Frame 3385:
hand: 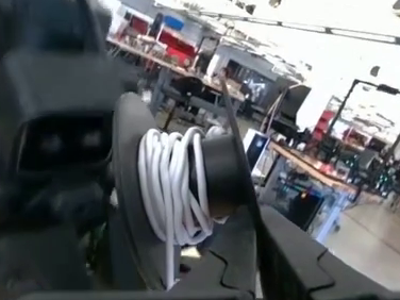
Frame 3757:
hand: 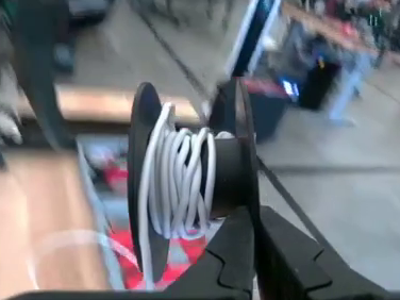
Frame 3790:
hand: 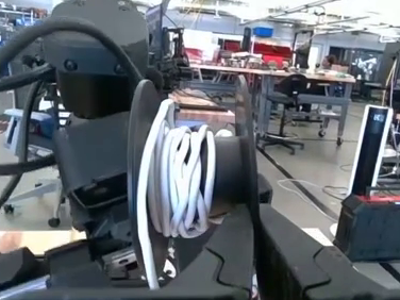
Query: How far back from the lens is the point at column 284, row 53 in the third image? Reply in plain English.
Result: The point at column 284, row 53 in the third image sits 5.05m from the camera.
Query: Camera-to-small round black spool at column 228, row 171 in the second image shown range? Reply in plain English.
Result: The distance from the camera to the small round black spool at column 228, row 171 in the second image shown comes out to 0.12m.
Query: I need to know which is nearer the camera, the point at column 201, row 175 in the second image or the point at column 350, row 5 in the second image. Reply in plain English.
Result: From the camera's viewpoint, the closer of the point at column 201, row 175 in the second image and the point at column 350, row 5 in the second image is the point at column 201, row 175 in the second image.
